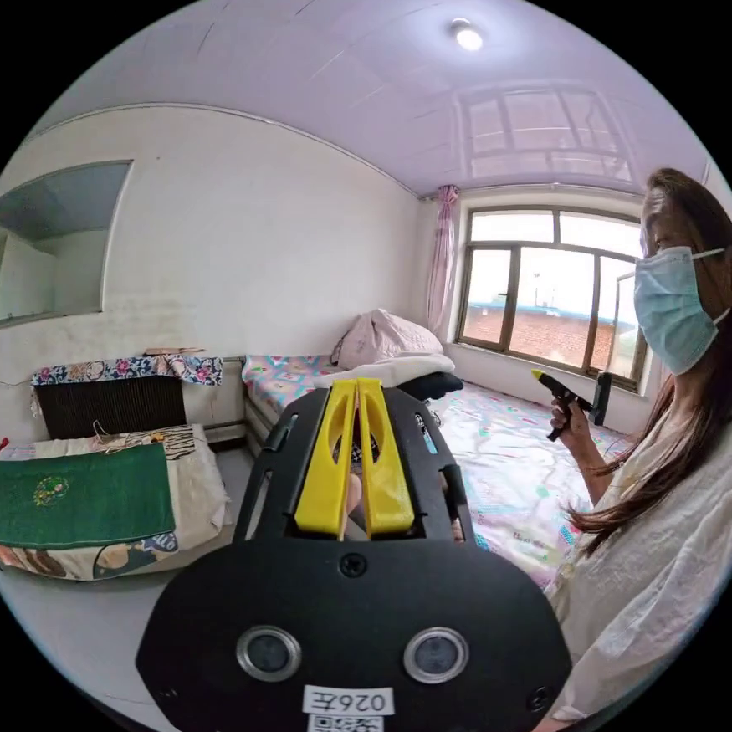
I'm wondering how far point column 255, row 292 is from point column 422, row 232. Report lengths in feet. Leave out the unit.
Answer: 5.9
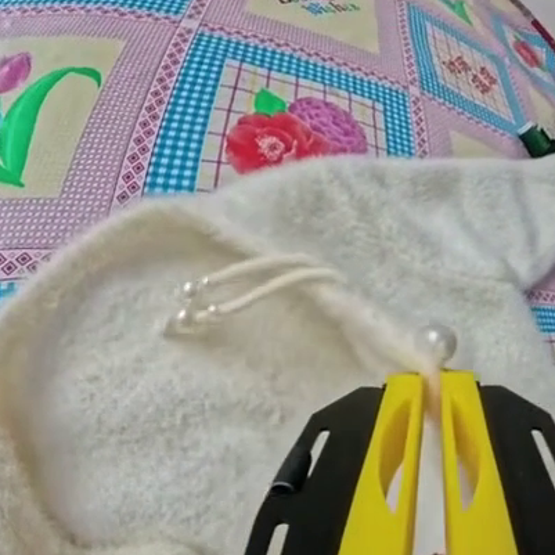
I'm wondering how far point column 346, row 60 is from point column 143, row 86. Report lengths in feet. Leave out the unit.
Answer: 0.7
